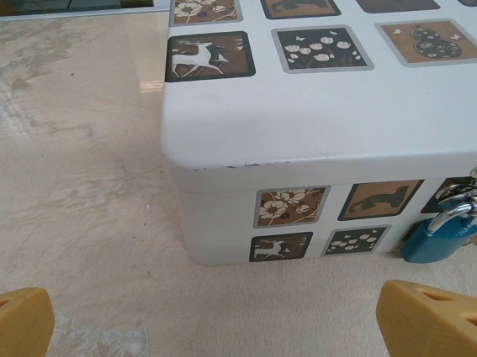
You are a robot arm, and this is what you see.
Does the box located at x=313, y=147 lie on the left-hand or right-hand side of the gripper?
right
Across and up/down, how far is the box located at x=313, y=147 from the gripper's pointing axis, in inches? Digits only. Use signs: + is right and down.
[1.4, -1.2]
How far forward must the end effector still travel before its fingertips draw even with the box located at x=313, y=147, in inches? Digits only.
1.5
